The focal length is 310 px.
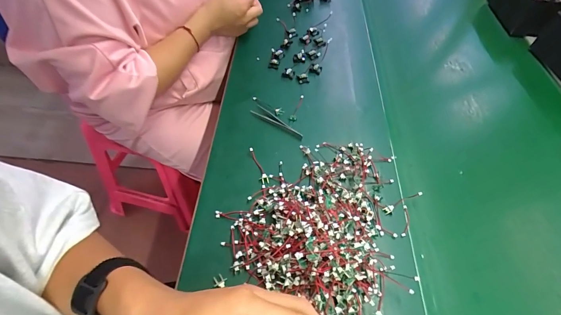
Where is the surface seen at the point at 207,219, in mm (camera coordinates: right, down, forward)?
(-101, 87, 430)

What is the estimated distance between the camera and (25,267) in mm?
259

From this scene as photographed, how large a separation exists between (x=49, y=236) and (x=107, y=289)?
0.09 metres

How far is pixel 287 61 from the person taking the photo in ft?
2.15

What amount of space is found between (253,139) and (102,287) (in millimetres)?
312

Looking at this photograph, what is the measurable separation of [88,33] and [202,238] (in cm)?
35.3

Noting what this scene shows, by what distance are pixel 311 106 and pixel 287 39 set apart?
0.20 metres

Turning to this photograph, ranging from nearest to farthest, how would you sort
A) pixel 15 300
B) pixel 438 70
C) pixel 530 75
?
pixel 15 300, pixel 530 75, pixel 438 70

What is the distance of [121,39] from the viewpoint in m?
0.51

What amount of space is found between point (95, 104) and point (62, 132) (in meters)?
1.34

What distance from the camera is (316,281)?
361 millimetres

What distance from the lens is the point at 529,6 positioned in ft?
2.48

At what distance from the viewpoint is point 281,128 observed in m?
0.53

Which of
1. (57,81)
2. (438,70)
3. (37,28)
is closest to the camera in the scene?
(37,28)

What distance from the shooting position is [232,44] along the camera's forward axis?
703 millimetres

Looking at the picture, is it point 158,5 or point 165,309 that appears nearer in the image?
point 165,309

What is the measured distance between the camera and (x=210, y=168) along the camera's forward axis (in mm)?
490

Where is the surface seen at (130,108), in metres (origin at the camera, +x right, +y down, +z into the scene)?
(-0.262, -0.086, 0.537)

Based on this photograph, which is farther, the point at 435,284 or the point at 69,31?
the point at 69,31

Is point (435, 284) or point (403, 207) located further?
point (403, 207)

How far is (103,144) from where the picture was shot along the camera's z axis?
91.2 cm

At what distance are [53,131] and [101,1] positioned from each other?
143.8 cm

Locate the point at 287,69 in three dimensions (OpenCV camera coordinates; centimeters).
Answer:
(1.5, -17.6, 61.6)
